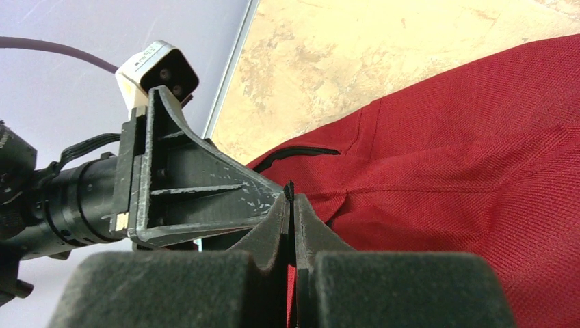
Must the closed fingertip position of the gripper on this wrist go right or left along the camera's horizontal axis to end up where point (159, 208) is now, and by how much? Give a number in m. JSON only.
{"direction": "left", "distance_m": 0.073}

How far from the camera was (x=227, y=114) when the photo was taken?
0.500m

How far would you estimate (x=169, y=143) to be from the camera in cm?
18.2

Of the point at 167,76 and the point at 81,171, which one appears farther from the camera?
the point at 167,76

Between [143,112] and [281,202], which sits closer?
[281,202]

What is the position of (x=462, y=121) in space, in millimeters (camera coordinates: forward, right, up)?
(190, 107, 30)

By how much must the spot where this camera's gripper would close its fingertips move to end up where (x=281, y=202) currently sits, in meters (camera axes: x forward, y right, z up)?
(-0.024, -0.004, 0.001)

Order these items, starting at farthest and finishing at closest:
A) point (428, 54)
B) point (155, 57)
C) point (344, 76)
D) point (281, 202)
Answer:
1. point (344, 76)
2. point (428, 54)
3. point (155, 57)
4. point (281, 202)

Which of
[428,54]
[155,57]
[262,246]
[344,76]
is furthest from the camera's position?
[344,76]

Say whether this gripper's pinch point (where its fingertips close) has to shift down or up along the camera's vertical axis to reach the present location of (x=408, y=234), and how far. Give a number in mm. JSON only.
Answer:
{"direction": "down", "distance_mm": 23}

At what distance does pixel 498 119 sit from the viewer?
0.576 feet

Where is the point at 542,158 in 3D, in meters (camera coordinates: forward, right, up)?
(0.153, 0.129, 0.006)

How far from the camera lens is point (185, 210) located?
6.52 inches

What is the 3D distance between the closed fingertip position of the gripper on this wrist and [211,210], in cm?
4.8

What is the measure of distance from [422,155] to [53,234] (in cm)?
24.1

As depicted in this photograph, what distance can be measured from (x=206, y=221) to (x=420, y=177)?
0.414ft

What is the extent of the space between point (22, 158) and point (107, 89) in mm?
367

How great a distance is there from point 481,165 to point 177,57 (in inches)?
8.76

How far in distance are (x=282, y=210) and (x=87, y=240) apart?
16.1cm

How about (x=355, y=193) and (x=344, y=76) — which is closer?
(x=355, y=193)

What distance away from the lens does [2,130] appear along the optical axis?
17.0cm

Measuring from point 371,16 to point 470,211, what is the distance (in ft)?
0.782

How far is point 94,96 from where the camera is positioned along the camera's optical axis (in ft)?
1.577

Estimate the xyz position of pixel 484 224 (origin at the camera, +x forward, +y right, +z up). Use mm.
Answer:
(158, 101, -30)

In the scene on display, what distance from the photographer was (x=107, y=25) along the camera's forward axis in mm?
450

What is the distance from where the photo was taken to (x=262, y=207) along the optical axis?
6.28 inches

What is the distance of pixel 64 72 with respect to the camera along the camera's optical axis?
1.456 ft
